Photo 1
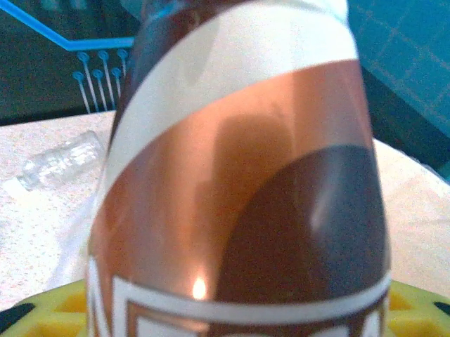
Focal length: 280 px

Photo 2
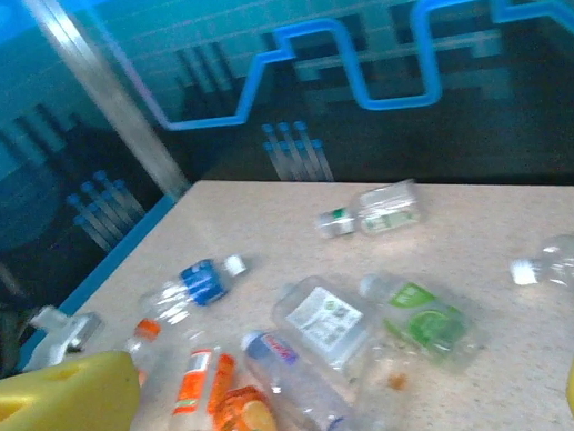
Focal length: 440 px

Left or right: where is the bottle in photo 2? right
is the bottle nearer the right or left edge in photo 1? left
